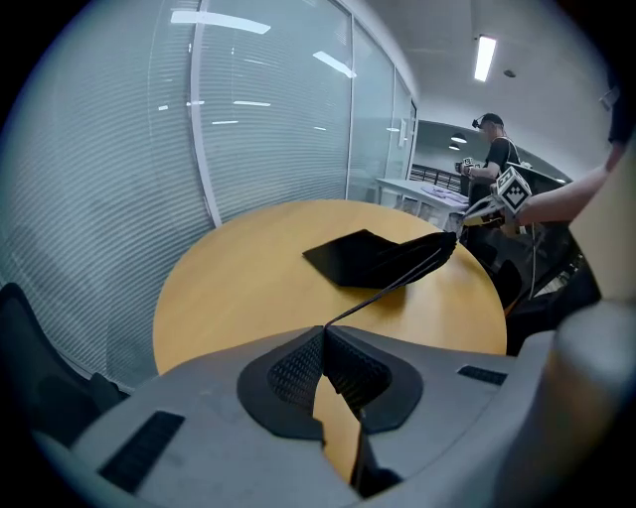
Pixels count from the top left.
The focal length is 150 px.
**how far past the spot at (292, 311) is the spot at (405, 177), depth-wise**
2892mm

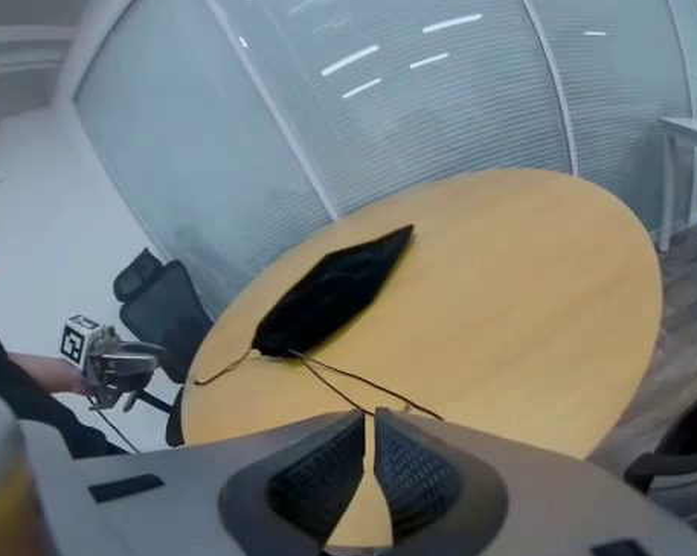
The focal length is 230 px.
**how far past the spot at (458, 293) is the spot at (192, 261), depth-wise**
1042mm

